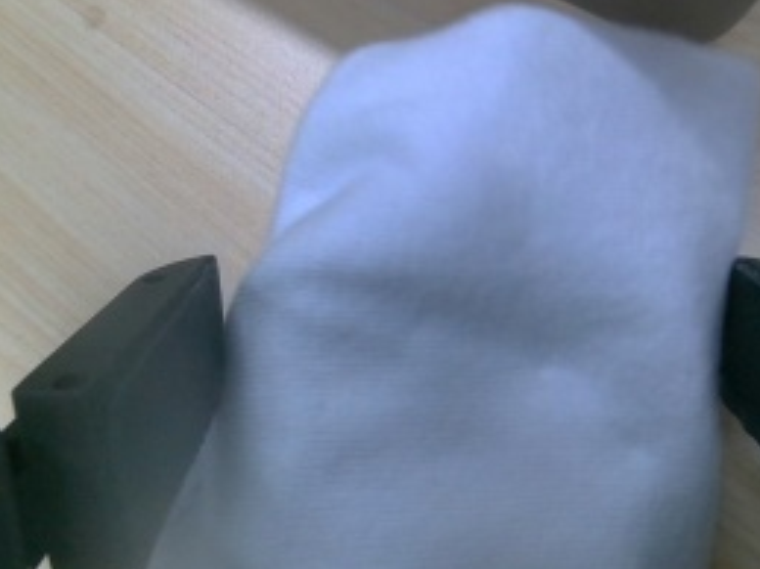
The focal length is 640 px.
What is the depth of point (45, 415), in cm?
6.2
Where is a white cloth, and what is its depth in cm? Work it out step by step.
Position in the image: (497, 341)
Edges: (240, 294), (718, 346)
Size in pixels = sqrt((718 - 240)^2 + (346 - 294)^2) = 481 px
Real size: about 7.1 cm
Distance = focal length * real size / size in pixels = 640 * 7.1 / 481 = 9.4 cm
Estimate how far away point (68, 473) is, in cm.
6.3
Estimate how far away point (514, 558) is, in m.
0.089
